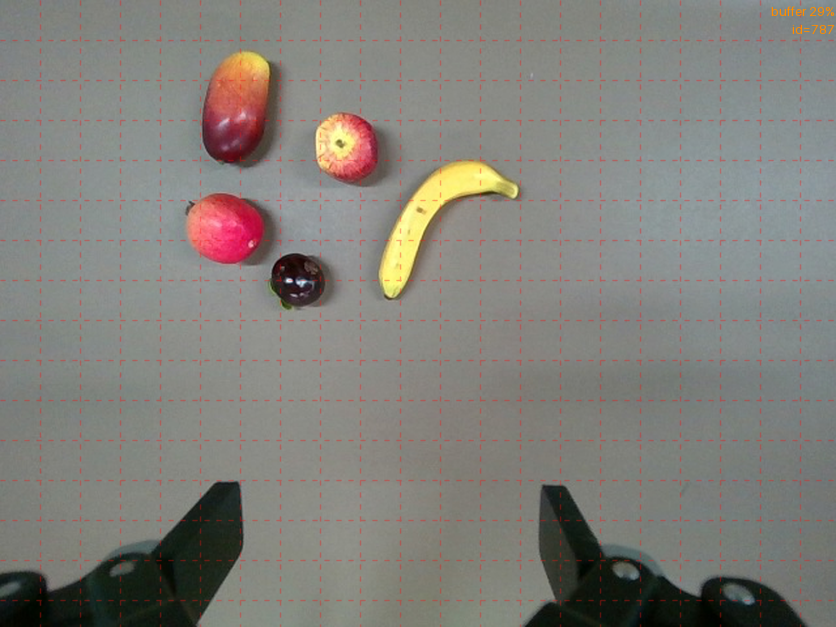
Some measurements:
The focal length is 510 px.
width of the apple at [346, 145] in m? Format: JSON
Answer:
{"result_m": 0.064}
